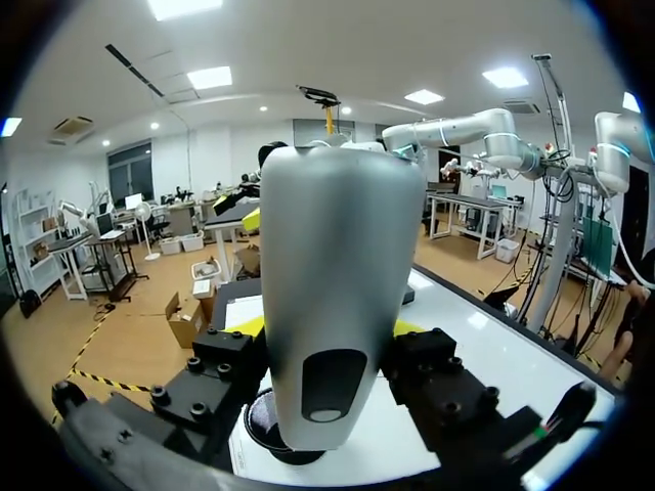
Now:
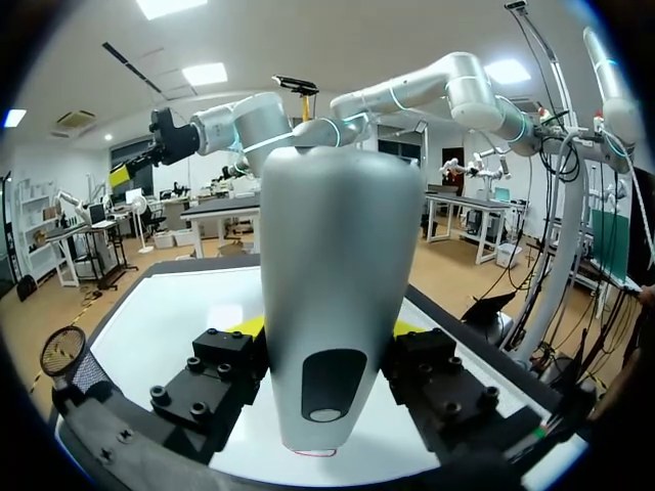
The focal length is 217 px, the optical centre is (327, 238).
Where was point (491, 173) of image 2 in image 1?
[489, 172]
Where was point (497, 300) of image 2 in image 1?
[504, 293]
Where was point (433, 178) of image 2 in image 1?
[431, 176]
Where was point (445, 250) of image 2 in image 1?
[447, 246]
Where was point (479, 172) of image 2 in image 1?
[478, 172]
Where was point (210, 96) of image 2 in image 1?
[213, 100]
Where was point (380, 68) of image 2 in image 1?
[384, 72]
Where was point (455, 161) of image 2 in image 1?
[455, 161]
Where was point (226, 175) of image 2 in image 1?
[247, 183]
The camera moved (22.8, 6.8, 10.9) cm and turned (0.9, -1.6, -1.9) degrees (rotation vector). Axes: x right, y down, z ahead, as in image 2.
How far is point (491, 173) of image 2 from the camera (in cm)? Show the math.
Match in image 1: (489, 172)
Lens distortion: too large to triangulate
Depth ≈ 265.3 cm
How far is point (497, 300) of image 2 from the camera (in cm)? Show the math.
Match in image 1: (504, 293)
Lens distortion: too large to triangulate
Depth ≈ 78.5 cm
